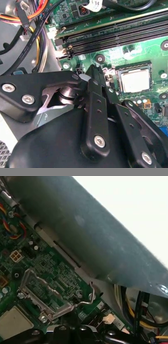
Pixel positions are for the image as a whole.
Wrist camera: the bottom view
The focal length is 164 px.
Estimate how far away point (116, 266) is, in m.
0.085
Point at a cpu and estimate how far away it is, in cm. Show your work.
Pixel: (13, 322)
Endpoints: (1, 336), (24, 314)
Size in the image = √((24 − 1)² + (336 − 314)²) = 32 px
Actual size ≈ 3.3 cm
Depth = focal length × actual size / size in the image = 164 × 3.3 / 32 = 16.9 cm
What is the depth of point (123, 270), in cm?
8.0
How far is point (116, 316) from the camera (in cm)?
18.3
